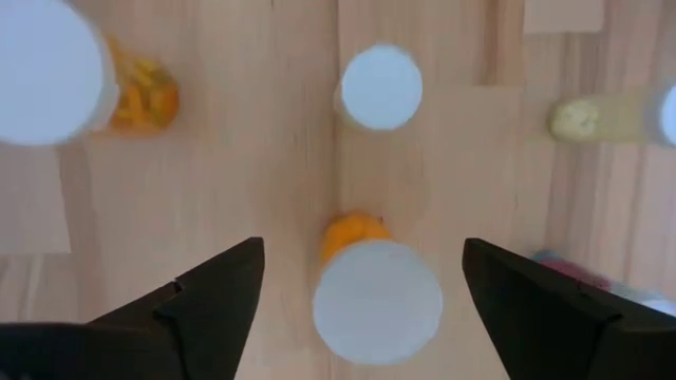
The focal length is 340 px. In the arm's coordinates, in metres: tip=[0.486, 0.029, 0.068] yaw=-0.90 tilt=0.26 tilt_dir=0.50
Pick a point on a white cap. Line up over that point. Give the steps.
White cap: at (377, 301)
Spot straight below the gripper: (369, 248)
Offset right in the image ≈ 0.003 m
Offset up in the image ≈ -0.017 m
Image right, in the arm's axes = (cos(yaw), sin(yaw)) = (cos(-0.90), sin(-0.90)) = (0.622, -0.783)
Image up, in the arm's axes = (-sin(yaw), cos(yaw)) = (0.783, 0.622)
Move = offset right × image right + offset up × image up = 0.003 × (0.622, -0.783) + (-0.017) × (0.783, 0.622) = (-0.011, -0.013) m
Goal = tip + move = (0.486, 0.029) + (-0.011, -0.013) = (0.475, 0.016) m
Distance to move = √((-0.011)² + (-0.013)²) = 0.017 m
Lined up before the move (within 0.02 m)? 0.017 < 0.02, so yes
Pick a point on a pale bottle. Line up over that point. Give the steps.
Pale bottle: at (597, 116)
Spot straight below the gripper: (369, 248)
Offset right in the image ≈ 0.110 m
Offset up in the image ≈ 0.049 m
Image right, in the arm's axes = (cos(yaw), sin(yaw)) = (cos(-0.90), sin(-0.90)) = (0.622, -0.783)
Image up, in the arm's axes = (-sin(yaw), cos(yaw)) = (0.783, 0.622)
Move = offset right × image right + offset up × image up = 0.110 × (0.622, -0.783) + 0.049 × (0.783, 0.622) = (0.107, -0.056) m
Goal = tip + move = (0.486, 0.029) + (0.107, -0.056) = (0.593, -0.027) m
Distance to move = √(0.107² + (-0.056)²) = 0.121 m
Lined up before the move (within 0.02 m)? 0.121 ≥ 0.02, so no
